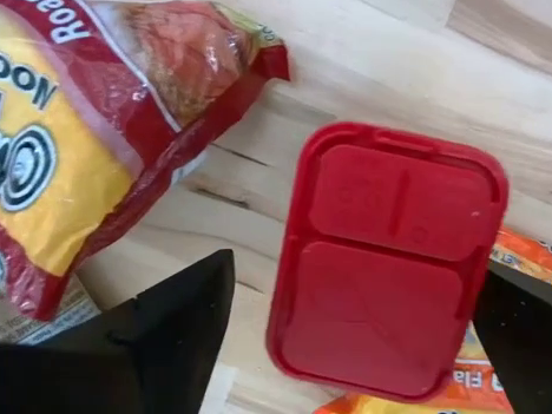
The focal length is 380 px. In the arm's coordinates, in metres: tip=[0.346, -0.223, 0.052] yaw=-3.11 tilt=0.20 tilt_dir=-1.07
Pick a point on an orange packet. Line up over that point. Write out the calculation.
Orange packet: at (479, 392)
Where the gripper would land: (351, 268)
Offset right in the image ≈ 0.053 m
Offset up in the image ≈ -0.064 m
Image right, in the arm's axes = (cos(yaw), sin(yaw)) = (cos(-3.11), sin(-3.11)) = (-1.000, -0.032)
Image up, in the arm's axes = (-sin(yaw), cos(yaw)) = (0.032, -1.000)
Move = offset right * image right + offset up * image up = 0.053 * (-1.000, -0.032) + (-0.064) * (0.032, -1.000) = (-0.055, 0.062) m
Target = tip + move = (0.346, -0.223) + (-0.055, 0.062) = (0.291, -0.161) m
Distance to move = sqrt((-0.055)^2 + 0.062^2) = 0.083 m
Already lined up (within 0.02 m)? 0.083 >= 0.02, so no
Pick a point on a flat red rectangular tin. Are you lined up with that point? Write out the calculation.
Flat red rectangular tin: at (386, 261)
Where the gripper would land: (351, 268)
Offset right in the image ≈ 0.008 m
Offset up in the image ≈ 0.009 m
Image right, in the arm's axes = (cos(yaw), sin(yaw)) = (cos(-3.11), sin(-3.11)) = (-1.000, -0.032)
Image up, in the arm's axes = (-sin(yaw), cos(yaw)) = (0.032, -1.000)
Move = offset right * image right + offset up * image up = 0.008 * (-1.000, -0.032) + 0.009 * (0.032, -1.000) = (-0.008, -0.009) m
Target = tip + move = (0.346, -0.223) + (-0.008, -0.009) = (0.338, -0.232) m
Distance to move = sqrt((-0.008)^2 + (-0.009)^2) = 0.012 m
Lined up (within 0.02 m)? 0.012 < 0.02, so yes
